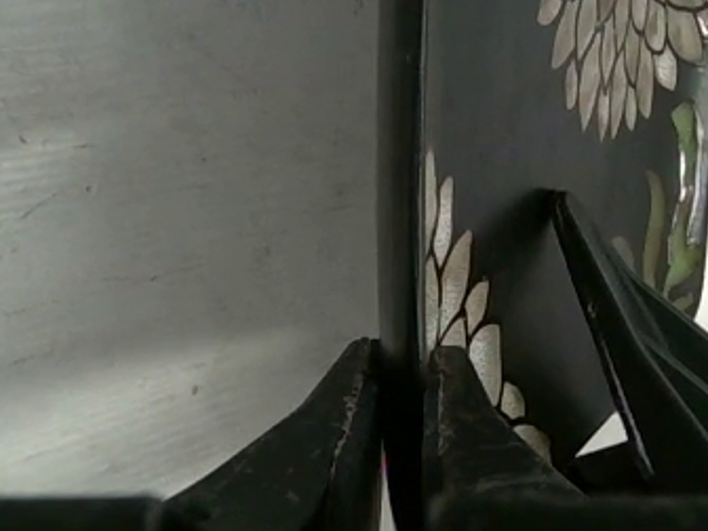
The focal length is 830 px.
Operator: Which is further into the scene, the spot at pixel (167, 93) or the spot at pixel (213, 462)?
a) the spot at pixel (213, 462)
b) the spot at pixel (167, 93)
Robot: a
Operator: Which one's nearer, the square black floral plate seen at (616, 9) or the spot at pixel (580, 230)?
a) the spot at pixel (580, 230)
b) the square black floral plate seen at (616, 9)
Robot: a
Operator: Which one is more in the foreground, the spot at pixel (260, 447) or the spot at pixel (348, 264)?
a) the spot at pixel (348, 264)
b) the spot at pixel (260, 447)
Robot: b
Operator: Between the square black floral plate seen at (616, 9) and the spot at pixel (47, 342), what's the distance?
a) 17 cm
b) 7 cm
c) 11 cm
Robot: a
